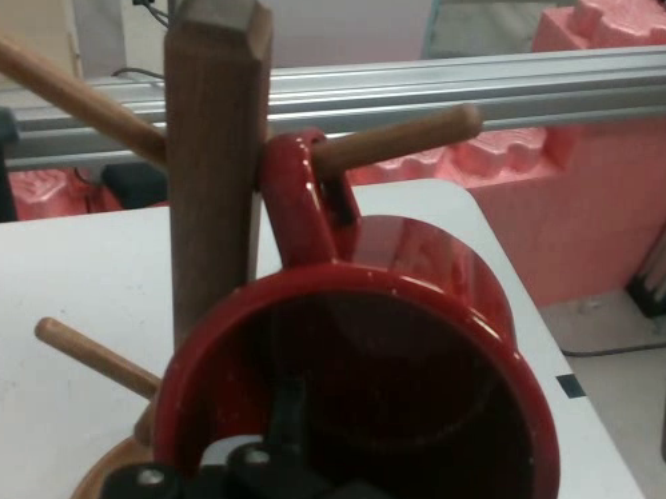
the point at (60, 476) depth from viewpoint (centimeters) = 44.7
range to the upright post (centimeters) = 20.5
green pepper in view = false
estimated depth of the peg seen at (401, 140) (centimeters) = 20.2
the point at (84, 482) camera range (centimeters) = 42.9
